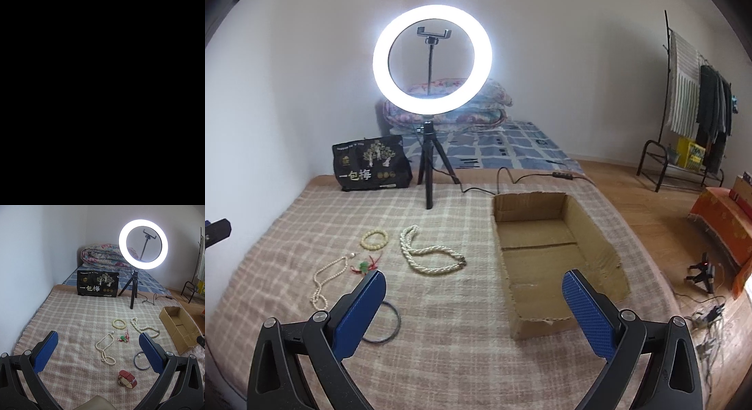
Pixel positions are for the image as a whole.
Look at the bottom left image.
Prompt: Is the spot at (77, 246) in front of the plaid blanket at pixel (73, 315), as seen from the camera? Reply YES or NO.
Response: NO.

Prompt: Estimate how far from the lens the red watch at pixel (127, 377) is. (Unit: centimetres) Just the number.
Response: 18.8

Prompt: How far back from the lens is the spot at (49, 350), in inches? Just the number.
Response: 3.2

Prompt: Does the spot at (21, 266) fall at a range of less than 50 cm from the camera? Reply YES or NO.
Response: YES.

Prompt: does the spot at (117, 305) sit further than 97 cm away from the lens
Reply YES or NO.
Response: NO.

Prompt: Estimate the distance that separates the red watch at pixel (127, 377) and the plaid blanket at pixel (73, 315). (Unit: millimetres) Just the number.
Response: 319

